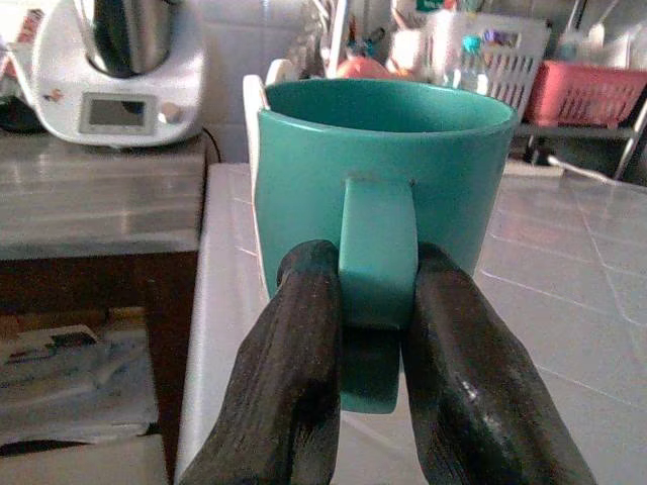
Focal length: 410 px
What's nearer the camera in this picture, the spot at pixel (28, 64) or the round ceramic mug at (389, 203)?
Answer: round ceramic mug at (389, 203)
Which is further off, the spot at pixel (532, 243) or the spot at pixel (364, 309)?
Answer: spot at pixel (532, 243)
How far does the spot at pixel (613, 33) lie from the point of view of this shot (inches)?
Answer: 35.9
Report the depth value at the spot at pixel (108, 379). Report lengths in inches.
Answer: 32.9
